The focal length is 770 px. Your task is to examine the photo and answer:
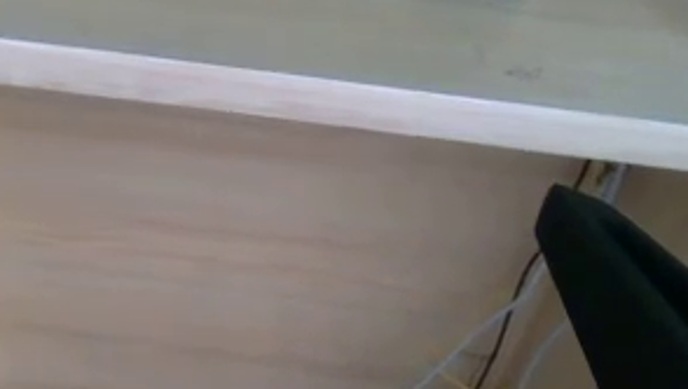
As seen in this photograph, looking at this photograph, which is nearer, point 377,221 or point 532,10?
point 532,10

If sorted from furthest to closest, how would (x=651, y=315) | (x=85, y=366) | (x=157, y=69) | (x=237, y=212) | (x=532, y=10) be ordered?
1. (x=85, y=366)
2. (x=237, y=212)
3. (x=532, y=10)
4. (x=157, y=69)
5. (x=651, y=315)

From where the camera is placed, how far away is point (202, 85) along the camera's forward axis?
27.6 centimetres

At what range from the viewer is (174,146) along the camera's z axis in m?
0.793

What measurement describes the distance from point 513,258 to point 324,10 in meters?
0.631

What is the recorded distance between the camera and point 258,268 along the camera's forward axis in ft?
2.947

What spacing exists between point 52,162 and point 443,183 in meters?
0.423

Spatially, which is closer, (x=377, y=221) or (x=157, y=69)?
(x=157, y=69)

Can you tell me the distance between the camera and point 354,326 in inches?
38.06

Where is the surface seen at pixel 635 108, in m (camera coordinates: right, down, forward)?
(0.106, -0.031, 0.316)

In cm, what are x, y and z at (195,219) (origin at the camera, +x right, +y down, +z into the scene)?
(-17.0, 2.8, 84.9)

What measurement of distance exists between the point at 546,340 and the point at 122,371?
529 millimetres

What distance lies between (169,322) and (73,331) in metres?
0.128

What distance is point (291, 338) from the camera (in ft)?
3.177

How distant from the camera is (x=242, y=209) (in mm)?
848

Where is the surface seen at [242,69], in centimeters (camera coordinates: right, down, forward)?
(-3.8, -4.5, 27.8)

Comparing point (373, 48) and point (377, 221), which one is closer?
point (373, 48)

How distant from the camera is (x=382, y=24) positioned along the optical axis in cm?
34.5

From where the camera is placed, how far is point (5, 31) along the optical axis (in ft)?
0.879

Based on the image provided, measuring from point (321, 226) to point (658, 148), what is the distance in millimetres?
581

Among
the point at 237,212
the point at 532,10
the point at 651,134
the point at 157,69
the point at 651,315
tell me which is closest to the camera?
the point at 651,315

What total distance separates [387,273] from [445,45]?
0.605m

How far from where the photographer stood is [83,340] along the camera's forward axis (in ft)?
3.089
